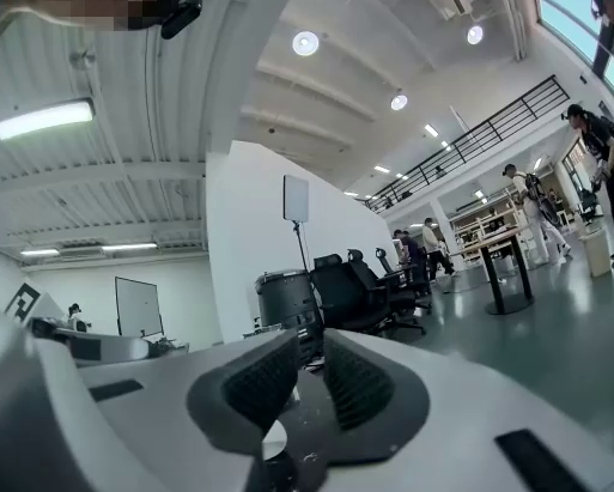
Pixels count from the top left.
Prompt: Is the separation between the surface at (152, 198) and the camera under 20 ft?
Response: Yes.

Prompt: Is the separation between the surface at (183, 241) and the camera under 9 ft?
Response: No.

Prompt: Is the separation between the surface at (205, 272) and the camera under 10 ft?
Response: No.

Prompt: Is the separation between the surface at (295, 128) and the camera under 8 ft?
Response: No.

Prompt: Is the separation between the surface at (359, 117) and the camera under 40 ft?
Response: Yes.

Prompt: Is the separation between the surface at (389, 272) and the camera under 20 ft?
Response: Yes.

